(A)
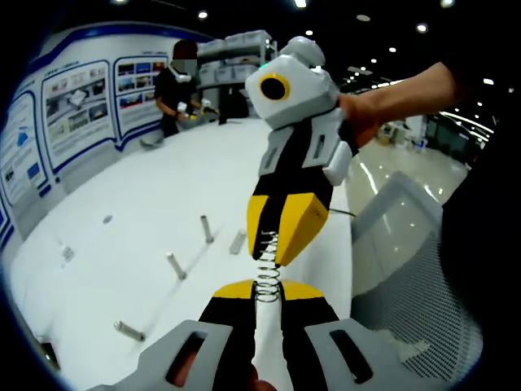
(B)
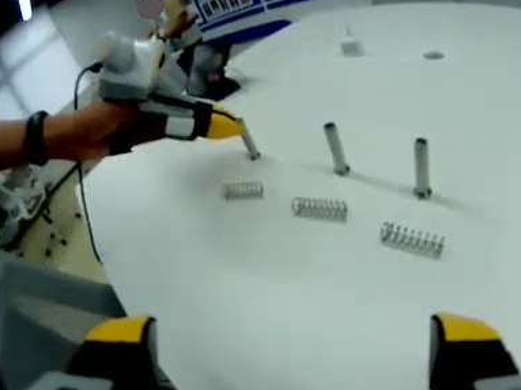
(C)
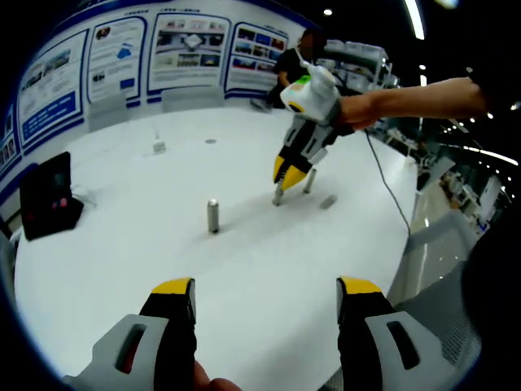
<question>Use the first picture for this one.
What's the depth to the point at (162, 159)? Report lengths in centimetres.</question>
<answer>Looking through the camera, the point at (162, 159) is about 70.8 cm away.</answer>
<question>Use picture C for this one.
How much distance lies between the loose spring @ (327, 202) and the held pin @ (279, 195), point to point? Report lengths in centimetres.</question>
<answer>Measured in 3D, the distance from the loose spring @ (327, 202) to the held pin @ (279, 195) is 11.5 cm.</answer>
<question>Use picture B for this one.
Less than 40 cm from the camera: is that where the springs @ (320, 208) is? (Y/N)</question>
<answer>Y.</answer>
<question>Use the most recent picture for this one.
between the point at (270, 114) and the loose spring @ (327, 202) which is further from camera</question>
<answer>Comparing how far the point at (270, 114) and the loose spring @ (327, 202) are from the camera, the farther is the point at (270, 114).</answer>
